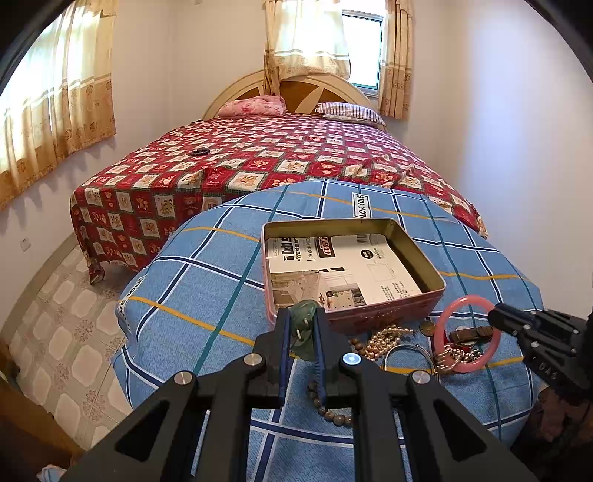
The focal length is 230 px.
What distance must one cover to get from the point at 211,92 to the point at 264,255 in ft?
8.57

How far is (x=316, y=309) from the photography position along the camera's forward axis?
112mm

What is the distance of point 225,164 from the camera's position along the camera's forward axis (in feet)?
2.04

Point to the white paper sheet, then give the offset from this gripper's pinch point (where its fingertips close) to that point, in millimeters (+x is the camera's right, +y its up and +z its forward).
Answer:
(345, 267), offset (63, 18, 177)

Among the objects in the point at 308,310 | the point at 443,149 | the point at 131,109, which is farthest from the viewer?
the point at 443,149

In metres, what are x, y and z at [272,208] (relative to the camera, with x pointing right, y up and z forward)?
(-0.047, 0.082, 0.397)

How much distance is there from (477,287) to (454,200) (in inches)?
16.17

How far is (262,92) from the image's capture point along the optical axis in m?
1.91

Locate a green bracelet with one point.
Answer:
(304, 310)

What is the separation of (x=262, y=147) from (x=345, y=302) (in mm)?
746

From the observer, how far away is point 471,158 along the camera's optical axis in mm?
1463

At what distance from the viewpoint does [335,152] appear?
0.80 metres

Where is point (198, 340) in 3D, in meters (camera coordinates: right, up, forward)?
(-0.097, -0.083, 0.196)

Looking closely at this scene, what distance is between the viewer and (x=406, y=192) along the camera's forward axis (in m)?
0.49

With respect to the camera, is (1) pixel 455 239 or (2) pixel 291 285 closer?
(2) pixel 291 285

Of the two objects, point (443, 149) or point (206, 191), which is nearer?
point (206, 191)

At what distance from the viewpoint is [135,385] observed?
14.4 centimetres

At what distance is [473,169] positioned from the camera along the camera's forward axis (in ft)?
4.80

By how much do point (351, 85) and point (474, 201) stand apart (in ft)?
5.28
